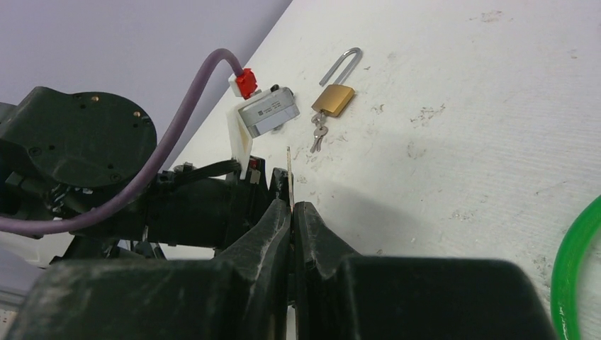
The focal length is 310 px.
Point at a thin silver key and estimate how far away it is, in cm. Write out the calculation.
Position in the image: (319, 131)
Opposite edges: (312, 152), (322, 126)
Apparent size = sqrt((322 - 312)**2 + (152 - 126)**2) = 28 px
True size ~ 4.1 cm
Depth = focal length * true size / apparent size = 310 * 4.1 / 28 = 45.4 cm
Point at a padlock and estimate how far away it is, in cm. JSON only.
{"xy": [334, 98], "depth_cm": 44.0}
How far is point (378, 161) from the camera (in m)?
0.34
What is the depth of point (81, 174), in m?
0.15
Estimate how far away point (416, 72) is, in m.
0.38
